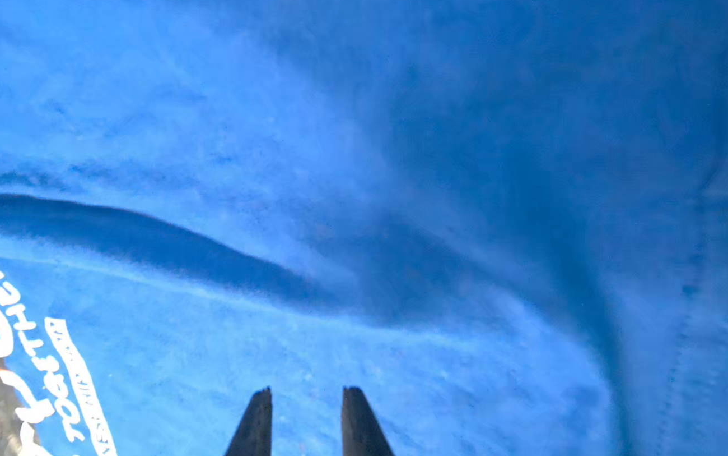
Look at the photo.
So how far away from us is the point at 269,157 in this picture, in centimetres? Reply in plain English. The camera is separated from the point at 269,157 by 10.7 cm.
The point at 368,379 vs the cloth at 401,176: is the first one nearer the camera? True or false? false
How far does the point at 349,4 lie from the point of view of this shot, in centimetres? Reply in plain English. From the viewpoint of this photo, the point at 349,4 is 8.9 cm away.
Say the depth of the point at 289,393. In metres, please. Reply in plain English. The distance between the lens and the point at 289,393 is 0.141 m.
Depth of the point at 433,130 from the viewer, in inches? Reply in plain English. The point at 433,130 has a depth from the camera of 4.0 in.
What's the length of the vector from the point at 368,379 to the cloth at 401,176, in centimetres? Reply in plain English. The direct distance between the point at 368,379 and the cloth at 401,176 works out to 6.8 cm.
